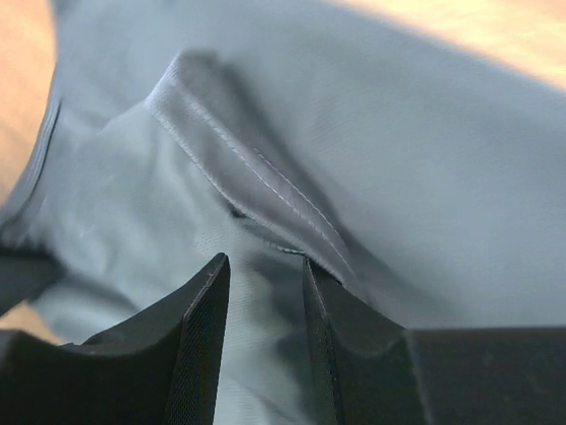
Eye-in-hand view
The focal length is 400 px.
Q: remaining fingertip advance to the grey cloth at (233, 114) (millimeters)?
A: 47 mm.
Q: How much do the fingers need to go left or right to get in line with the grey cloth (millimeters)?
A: Left 12 mm.
